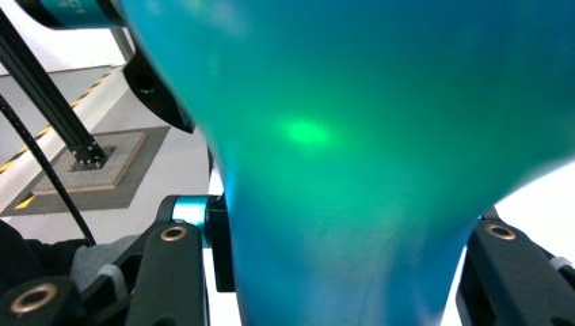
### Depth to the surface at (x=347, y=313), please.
6.3 cm

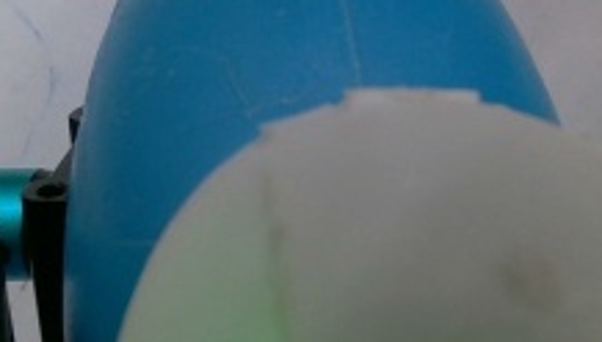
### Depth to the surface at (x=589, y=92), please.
24.6 cm

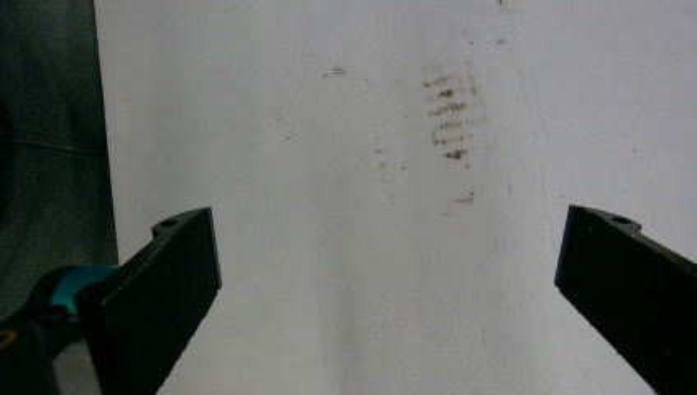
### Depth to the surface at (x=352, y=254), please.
24.7 cm

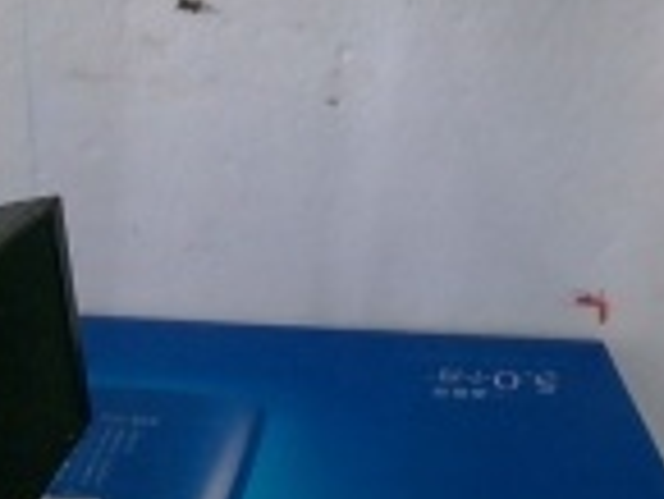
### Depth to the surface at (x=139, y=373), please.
24.8 cm

